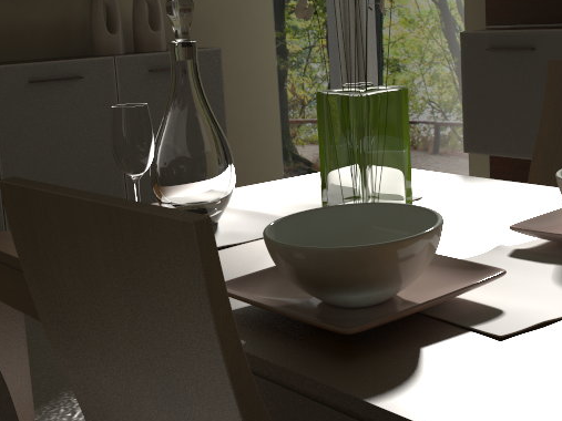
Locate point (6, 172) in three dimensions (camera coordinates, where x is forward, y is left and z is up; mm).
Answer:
(4210, 1164, 164)

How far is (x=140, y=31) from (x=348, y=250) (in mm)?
3690

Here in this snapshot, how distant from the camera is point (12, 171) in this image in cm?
422

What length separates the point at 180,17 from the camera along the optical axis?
1734 mm

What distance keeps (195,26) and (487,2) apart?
1485 mm

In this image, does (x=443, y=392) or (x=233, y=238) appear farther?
(x=233, y=238)

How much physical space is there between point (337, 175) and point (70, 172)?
296 cm

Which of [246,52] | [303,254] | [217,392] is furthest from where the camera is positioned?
[246,52]

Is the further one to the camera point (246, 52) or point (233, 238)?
point (246, 52)

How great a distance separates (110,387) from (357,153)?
67cm

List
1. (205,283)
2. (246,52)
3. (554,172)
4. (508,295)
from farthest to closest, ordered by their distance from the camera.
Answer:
(246,52)
(554,172)
(508,295)
(205,283)

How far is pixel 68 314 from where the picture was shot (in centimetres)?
102

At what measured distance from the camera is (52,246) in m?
0.99

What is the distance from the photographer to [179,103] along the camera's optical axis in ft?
5.75

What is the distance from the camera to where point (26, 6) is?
4516mm

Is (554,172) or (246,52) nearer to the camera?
(554,172)

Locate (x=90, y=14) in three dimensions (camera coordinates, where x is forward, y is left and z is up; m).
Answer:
(4.54, 0.88, 0.90)

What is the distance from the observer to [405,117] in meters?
1.60

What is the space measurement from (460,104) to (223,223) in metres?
3.63

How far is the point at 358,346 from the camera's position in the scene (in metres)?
1.13

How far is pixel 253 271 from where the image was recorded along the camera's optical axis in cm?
148

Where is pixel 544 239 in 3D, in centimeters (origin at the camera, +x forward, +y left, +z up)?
(155, -42, -5)

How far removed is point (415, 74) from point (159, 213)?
4810 mm
